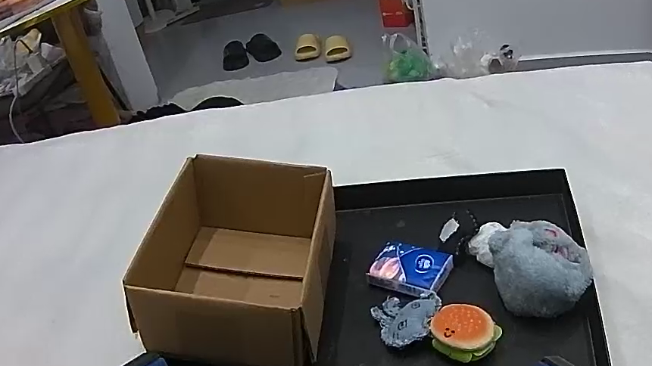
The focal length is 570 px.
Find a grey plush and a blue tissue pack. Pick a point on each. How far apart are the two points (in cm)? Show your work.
Grey plush: pixel (542, 271), depth ≈ 44.8 cm
Blue tissue pack: pixel (416, 271), depth ≈ 52.8 cm
Gap across the image ≈ 9.7 cm
Depth gap = 52.8 - 44.8 = 8.0 cm
Distance = √(gap across the image² + depth gap²) = √(9.7² + 8.0²) = 12.6 cm
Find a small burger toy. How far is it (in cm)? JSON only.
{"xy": [466, 333], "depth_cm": 45.0}
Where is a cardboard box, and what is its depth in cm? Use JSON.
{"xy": [226, 278], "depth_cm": 56.3}
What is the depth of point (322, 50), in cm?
227.8
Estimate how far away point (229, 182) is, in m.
0.57
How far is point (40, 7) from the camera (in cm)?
111.4
